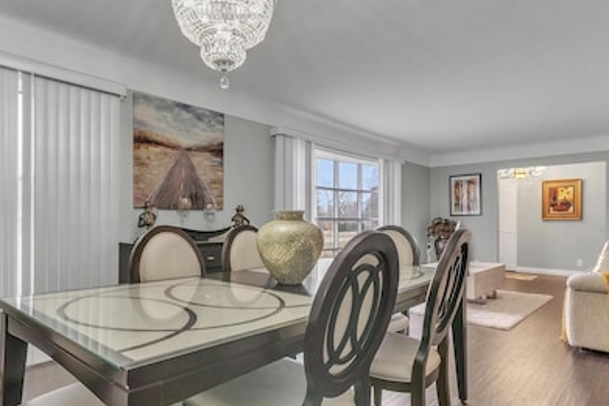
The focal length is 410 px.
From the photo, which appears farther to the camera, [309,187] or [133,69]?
[309,187]

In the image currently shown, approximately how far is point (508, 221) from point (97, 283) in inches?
306

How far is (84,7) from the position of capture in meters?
2.46

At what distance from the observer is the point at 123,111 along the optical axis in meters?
3.25

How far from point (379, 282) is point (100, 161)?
8.59 ft

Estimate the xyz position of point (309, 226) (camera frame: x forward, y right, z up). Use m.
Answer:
(1.77, 0.01, -0.10)

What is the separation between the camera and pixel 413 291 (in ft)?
6.03

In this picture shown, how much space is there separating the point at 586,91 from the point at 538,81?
715 millimetres

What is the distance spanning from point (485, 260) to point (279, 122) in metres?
5.30

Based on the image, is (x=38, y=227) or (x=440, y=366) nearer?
(x=440, y=366)

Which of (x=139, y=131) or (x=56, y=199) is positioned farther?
(x=139, y=131)

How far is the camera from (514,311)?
14.7 ft

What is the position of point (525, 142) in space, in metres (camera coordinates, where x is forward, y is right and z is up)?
(7.21, 3.56, 0.97)

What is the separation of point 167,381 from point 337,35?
2.73 m

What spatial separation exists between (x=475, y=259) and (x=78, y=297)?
777cm

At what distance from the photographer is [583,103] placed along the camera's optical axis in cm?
500

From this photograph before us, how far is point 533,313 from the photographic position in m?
4.52

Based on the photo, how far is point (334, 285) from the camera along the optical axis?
3.44 feet

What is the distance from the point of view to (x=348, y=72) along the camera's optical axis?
3.78m

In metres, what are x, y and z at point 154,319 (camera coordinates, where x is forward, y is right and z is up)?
(1.16, -0.44, -0.35)

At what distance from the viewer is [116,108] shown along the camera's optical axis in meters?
3.15

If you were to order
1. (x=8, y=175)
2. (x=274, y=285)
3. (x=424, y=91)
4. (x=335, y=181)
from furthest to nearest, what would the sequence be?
(x=335, y=181)
(x=424, y=91)
(x=8, y=175)
(x=274, y=285)

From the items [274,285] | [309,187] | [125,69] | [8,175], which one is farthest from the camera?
[309,187]
